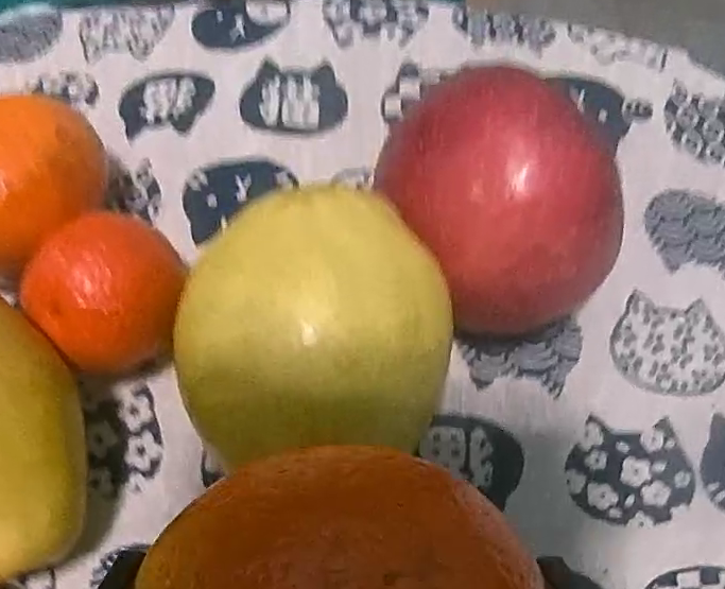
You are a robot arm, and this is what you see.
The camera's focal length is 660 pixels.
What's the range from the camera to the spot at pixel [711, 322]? I'd estimate 7.9in.
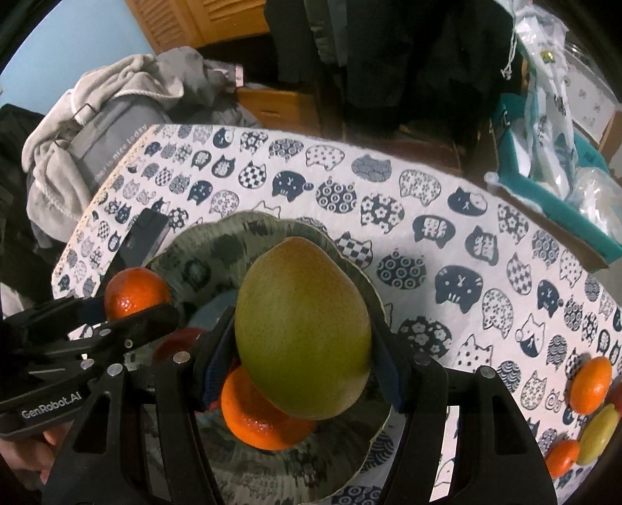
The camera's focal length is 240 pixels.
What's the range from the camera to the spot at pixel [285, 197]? I'd estimate 9.8in.
